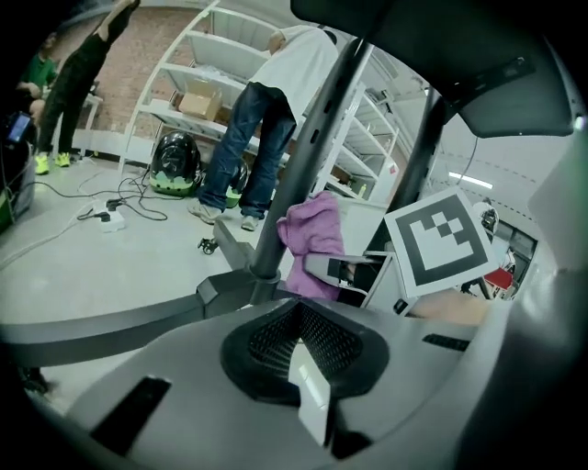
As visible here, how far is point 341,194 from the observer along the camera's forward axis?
1.928 meters

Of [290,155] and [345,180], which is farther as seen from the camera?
[345,180]

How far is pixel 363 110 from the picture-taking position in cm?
153.6

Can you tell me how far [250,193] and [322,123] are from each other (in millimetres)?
630

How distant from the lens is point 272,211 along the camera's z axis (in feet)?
0.674

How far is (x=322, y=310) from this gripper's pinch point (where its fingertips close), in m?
0.028

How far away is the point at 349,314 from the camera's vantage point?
0.078 m

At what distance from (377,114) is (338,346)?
252.1 centimetres

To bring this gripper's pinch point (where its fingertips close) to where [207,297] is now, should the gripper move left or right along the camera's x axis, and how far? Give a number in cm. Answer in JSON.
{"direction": "left", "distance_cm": 12.4}

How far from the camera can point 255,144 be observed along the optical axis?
1103 millimetres

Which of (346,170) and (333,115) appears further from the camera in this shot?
(346,170)

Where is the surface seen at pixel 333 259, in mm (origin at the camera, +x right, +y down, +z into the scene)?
(40, 29, 140)

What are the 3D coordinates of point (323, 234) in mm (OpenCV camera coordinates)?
(38, 4, 180)

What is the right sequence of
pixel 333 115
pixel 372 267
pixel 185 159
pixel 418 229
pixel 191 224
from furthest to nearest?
pixel 185 159, pixel 191 224, pixel 333 115, pixel 372 267, pixel 418 229

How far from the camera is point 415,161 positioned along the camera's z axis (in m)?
0.190

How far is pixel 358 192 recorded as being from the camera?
7.174ft

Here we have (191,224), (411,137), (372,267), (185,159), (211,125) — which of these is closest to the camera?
(372,267)

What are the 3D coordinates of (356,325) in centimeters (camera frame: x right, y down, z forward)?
(3.3, 5.1, 6.3)

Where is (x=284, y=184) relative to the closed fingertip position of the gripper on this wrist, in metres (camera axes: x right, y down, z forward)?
(-0.023, -0.121, 0.082)

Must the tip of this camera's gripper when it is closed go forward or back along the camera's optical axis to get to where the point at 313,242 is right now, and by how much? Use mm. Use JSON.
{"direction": "forward", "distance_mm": 69}

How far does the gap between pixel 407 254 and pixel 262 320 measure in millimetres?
101

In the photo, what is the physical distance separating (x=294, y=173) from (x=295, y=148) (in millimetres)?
38

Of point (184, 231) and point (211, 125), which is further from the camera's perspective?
point (211, 125)

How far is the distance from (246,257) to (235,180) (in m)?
0.867

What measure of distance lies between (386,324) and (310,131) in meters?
0.219

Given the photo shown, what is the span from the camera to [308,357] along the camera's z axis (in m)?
0.236

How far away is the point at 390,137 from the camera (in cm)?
174.9
